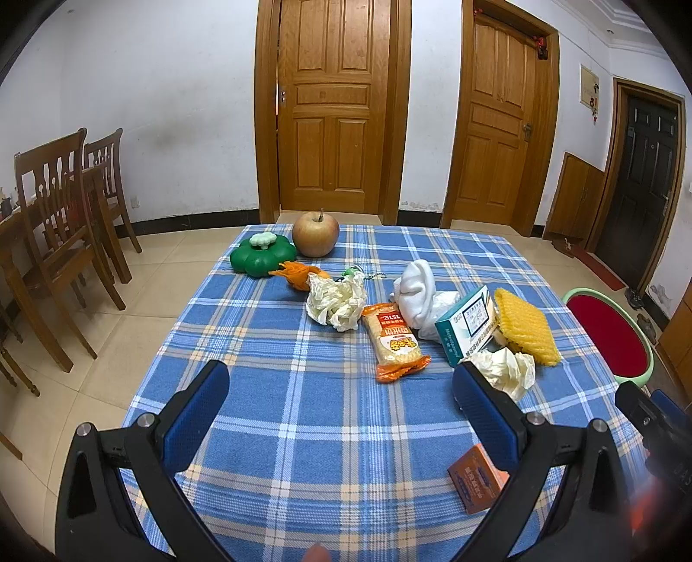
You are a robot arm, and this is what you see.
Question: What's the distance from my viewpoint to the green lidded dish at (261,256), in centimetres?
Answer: 34.5 cm

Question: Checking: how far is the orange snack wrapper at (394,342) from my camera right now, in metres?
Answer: 0.233 m

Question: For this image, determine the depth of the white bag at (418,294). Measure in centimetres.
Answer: 24.4 cm

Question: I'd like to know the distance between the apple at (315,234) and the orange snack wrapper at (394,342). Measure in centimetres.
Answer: 19.8 cm

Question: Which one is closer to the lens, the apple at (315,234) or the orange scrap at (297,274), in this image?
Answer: the orange scrap

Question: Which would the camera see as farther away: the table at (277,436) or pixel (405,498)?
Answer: the table at (277,436)

